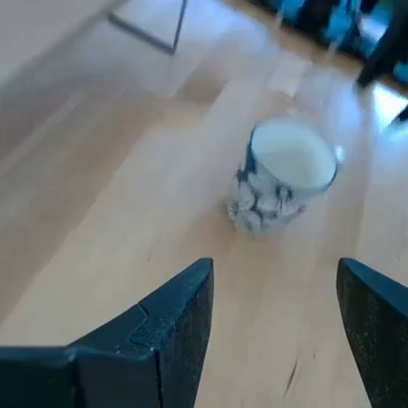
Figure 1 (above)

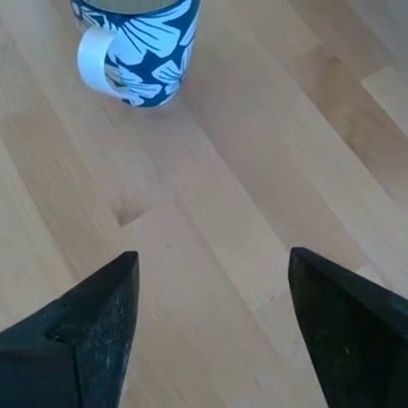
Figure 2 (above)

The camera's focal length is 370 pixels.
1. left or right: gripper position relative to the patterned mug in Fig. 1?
Left.
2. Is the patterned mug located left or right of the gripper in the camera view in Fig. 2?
Left.
